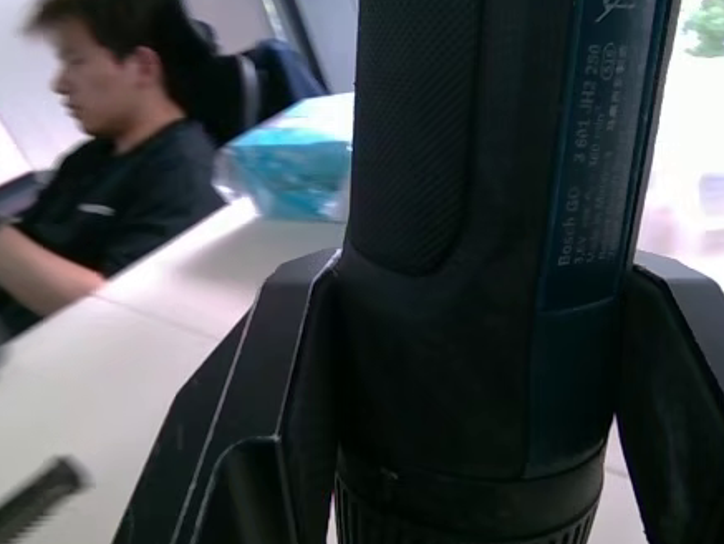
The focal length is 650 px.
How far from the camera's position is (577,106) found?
0.06m

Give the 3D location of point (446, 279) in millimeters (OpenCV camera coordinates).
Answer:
(9, 1, 69)

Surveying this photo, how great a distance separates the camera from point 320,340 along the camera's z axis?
0.07 meters

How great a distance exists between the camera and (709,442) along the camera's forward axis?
0.197 ft

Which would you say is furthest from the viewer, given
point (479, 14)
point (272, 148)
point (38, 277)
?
point (38, 277)

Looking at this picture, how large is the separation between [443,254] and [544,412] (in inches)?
0.87

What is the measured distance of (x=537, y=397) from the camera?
0.238ft

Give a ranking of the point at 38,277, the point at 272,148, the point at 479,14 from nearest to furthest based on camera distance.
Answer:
the point at 479,14 < the point at 272,148 < the point at 38,277

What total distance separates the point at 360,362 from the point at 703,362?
0.04 m

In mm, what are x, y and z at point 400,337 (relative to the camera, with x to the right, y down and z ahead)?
(4, 7, 74)

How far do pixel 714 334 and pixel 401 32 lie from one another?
0.146 feet

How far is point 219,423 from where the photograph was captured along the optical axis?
63mm

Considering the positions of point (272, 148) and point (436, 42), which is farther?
point (272, 148)

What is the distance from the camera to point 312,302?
0.247 feet

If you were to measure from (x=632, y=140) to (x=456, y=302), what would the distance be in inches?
0.97

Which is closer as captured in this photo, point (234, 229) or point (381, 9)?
point (381, 9)

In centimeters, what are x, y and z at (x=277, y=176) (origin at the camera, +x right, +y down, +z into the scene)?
(-9.2, -10.5, 72.1)

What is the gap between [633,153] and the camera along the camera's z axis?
6.4 cm

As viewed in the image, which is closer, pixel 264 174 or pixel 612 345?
pixel 612 345

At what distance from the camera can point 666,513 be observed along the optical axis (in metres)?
0.07

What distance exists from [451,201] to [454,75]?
1.3 cm

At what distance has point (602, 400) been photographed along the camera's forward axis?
0.252 feet
